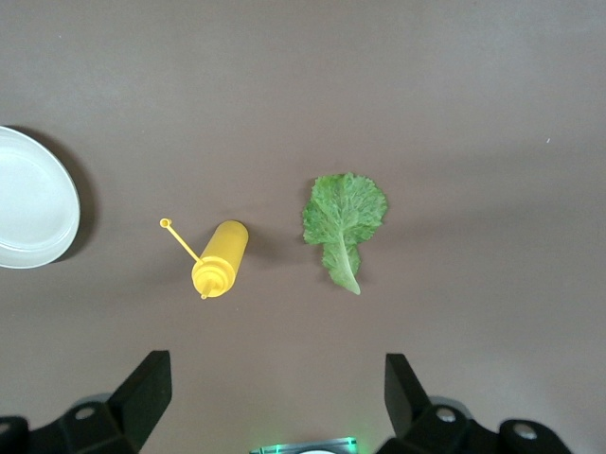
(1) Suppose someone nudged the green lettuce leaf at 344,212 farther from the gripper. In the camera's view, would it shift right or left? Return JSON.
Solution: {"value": "right"}
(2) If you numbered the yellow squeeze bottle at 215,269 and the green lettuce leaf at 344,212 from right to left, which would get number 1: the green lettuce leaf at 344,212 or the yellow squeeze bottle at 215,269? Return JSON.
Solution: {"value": "the green lettuce leaf"}
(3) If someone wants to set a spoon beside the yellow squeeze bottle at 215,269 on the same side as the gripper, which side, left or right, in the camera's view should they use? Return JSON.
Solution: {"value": "right"}
